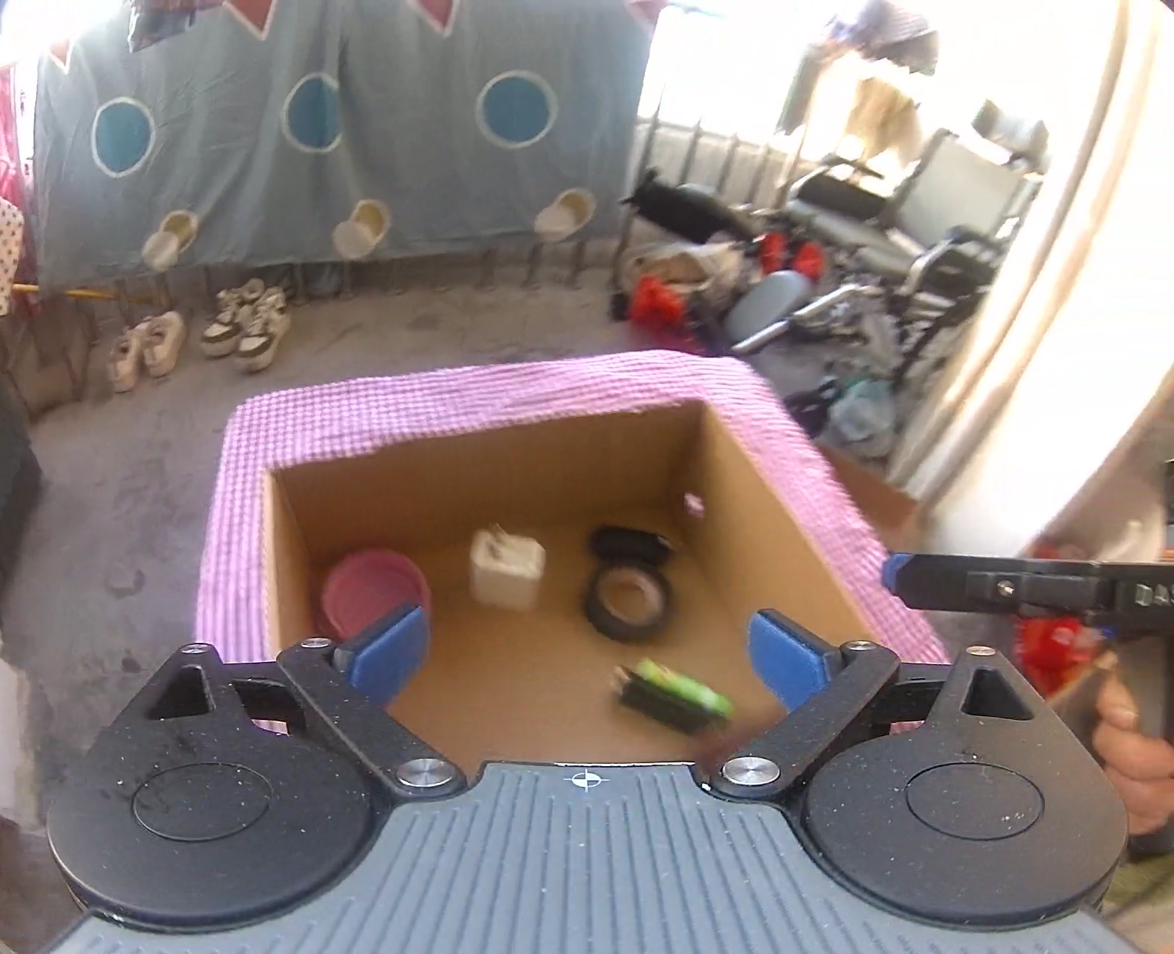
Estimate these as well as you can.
Someone behind the camera is looking at the white power adapter. Which way should they turn their head to see the wheelchair, left or right?
(a) left
(b) right
Answer: (b) right
If this photo were cropped to just its right half, would most of the open cardboard box located at x=771, y=513 survive the crop?
(a) yes
(b) no
Answer: (a) yes
Gust hitting the wheelchair on its centre-facing side: would it move left or right in the photo?
(a) right
(b) left
Answer: (a) right
